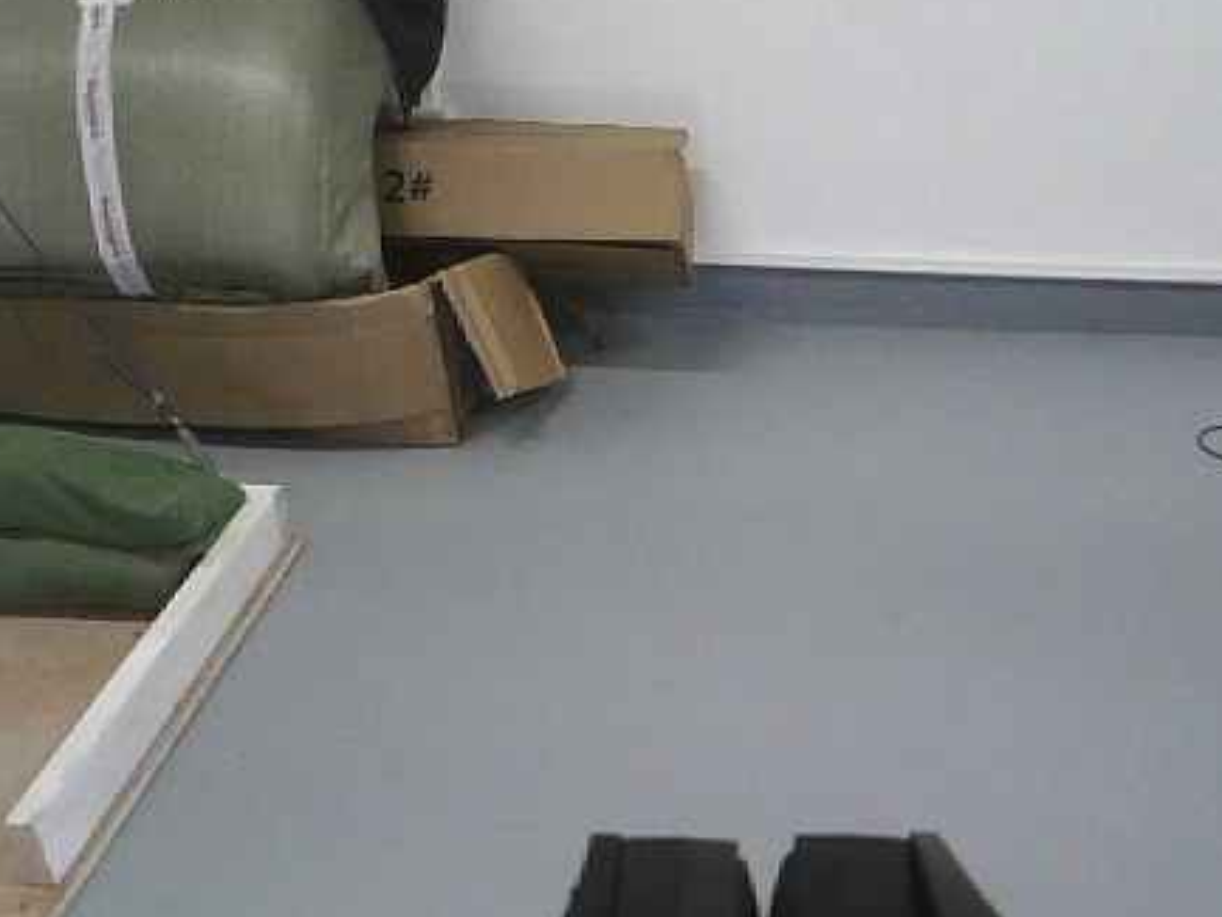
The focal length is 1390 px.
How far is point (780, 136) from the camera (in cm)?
245.2
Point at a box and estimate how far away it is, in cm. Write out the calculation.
Location: (585, 201)
Edges: (532, 278), (539, 125)
Size in the image = √((539 - 532)² + (278 - 125)²) = 153 px
Actual size ≈ 25.1 cm
Distance from the camera = focal length · actual size / size in the image = 1390 · 25.1 / 153 = 228.0 cm
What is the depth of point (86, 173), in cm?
192.9
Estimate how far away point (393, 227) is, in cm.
223.2
